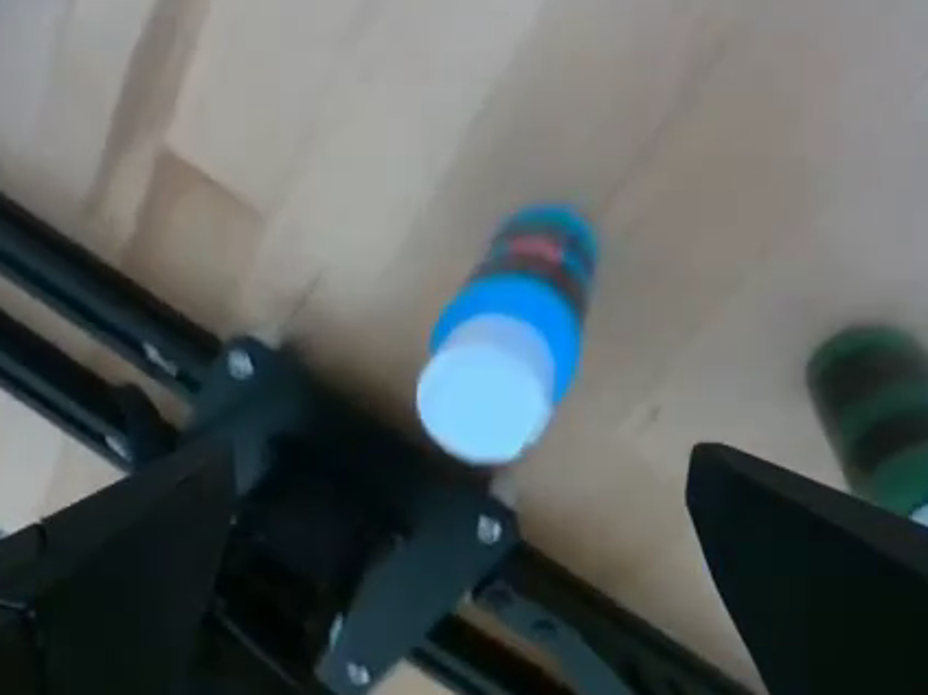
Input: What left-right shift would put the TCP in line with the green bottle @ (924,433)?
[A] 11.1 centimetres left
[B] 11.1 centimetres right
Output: [B]
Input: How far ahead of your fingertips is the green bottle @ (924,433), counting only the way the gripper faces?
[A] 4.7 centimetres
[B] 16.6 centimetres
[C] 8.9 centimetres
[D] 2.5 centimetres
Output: [A]
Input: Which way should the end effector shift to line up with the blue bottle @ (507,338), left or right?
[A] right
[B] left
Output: [A]
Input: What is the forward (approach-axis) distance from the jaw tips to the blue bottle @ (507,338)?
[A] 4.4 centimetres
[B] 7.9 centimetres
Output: [A]
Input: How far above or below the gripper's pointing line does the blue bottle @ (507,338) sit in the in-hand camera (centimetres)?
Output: 0.6 centimetres up
